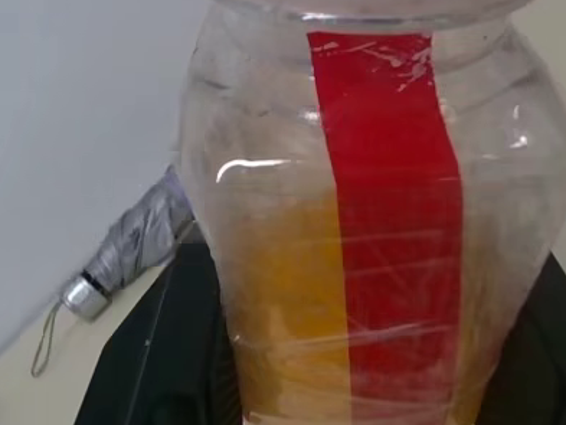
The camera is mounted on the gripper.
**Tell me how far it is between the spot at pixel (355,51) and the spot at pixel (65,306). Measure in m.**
0.445 m

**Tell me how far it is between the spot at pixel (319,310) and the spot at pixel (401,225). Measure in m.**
0.013 m

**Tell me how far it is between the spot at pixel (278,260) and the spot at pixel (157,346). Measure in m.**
0.016 m

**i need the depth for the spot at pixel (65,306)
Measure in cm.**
46.0 cm

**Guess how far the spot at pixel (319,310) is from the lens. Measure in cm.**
6.2 cm

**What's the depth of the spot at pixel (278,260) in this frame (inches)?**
2.4 in

